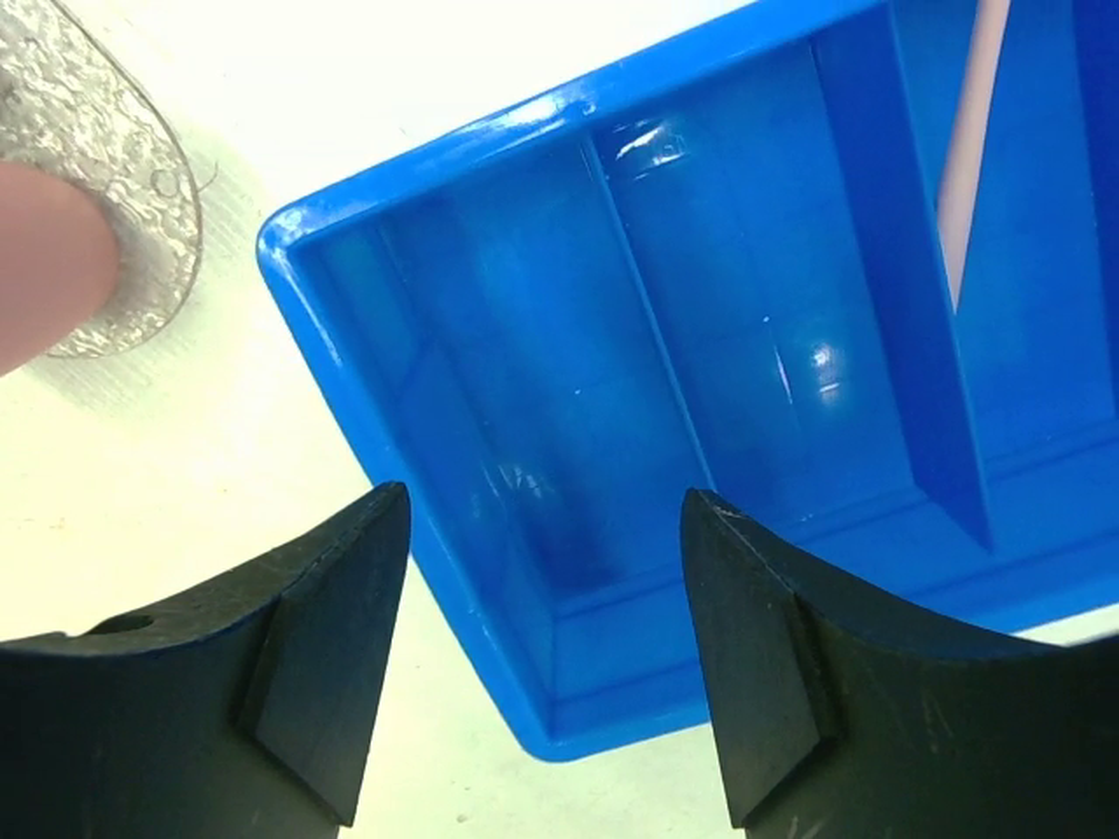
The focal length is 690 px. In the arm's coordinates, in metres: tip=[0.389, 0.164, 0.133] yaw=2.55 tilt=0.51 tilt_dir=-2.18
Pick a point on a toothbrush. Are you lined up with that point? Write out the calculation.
Toothbrush: at (969, 131)
Spot straight below the gripper: (544, 349)
Offset right in the image ~ 0.111 m
Offset up in the image ~ 0.078 m
Image right, in the arm's axes = (cos(yaw), sin(yaw)) = (cos(2.55), sin(2.55)) = (-0.830, 0.558)
Image up, in the arm's axes = (-sin(yaw), cos(yaw)) = (-0.558, -0.830)
Move = offset right * image right + offset up * image up = 0.111 * (-0.830, 0.558) + 0.078 * (-0.558, -0.830) = (-0.136, -0.003) m
New position = tip + move = (0.389, 0.164) + (-0.136, -0.003) = (0.253, 0.161) m
Distance to move = sqrt((-0.136)**2 + (-0.003)**2) = 0.136 m
Lined up (within 0.02 m)? 0.136 >= 0.02, so no
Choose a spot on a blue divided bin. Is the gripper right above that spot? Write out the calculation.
Blue divided bin: at (651, 284)
Spot straight below the gripper: (544, 349)
Offset right in the image ~ 0.040 m
Offset up in the image ~ 0.026 m
Image right, in the arm's axes = (cos(yaw), sin(yaw)) = (cos(2.55), sin(2.55)) = (-0.830, 0.558)
Image up, in the arm's axes = (-sin(yaw), cos(yaw)) = (-0.558, -0.830)
Move = offset right * image right + offset up * image up = 0.040 * (-0.830, 0.558) + 0.026 * (-0.558, -0.830) = (-0.048, 0.001) m
New position = tip + move = (0.389, 0.164) + (-0.048, 0.001) = (0.341, 0.165) m
Distance to move = sqrt((-0.048)**2 + 0.001**2) = 0.048 m
Lined up (within 0.02 m)? 0.048 >= 0.02, so no
